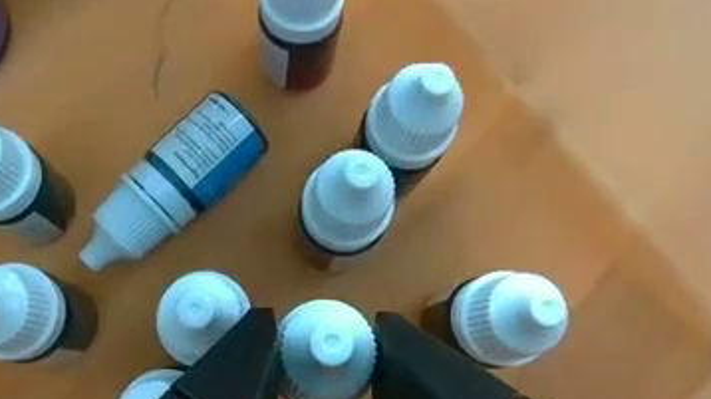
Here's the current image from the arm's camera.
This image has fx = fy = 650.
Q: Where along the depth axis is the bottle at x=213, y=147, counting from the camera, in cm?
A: About 13.9 centimeters.
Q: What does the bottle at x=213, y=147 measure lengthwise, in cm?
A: About 4.8 centimeters.
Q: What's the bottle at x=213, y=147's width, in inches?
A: About 0.7 inches.
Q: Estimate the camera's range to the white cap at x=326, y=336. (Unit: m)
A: About 0.094 meters.
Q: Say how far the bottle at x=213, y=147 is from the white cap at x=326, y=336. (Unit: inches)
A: About 2.4 inches.
